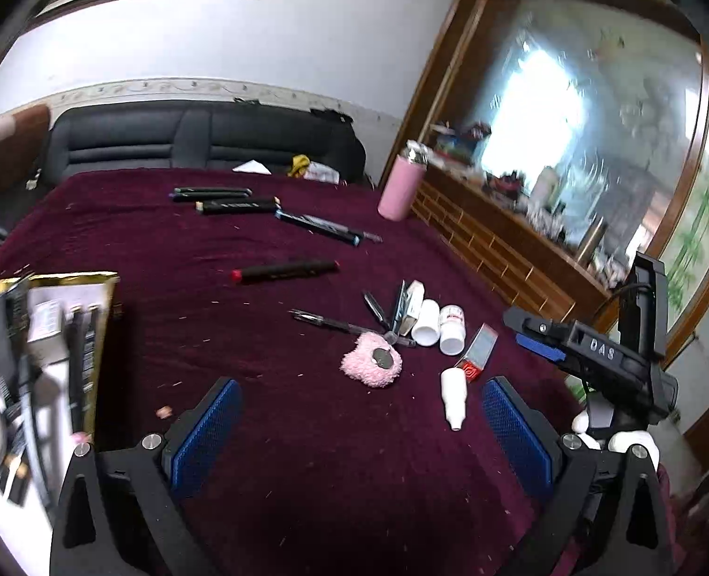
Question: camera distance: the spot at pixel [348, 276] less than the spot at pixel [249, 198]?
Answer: Yes

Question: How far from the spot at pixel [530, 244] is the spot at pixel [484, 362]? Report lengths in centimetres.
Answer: 80.2

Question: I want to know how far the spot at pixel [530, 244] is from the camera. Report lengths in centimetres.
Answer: 89.4

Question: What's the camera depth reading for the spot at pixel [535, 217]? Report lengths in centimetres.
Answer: 90.2

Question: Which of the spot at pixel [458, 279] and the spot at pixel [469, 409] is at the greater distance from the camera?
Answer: spot at pixel [458, 279]

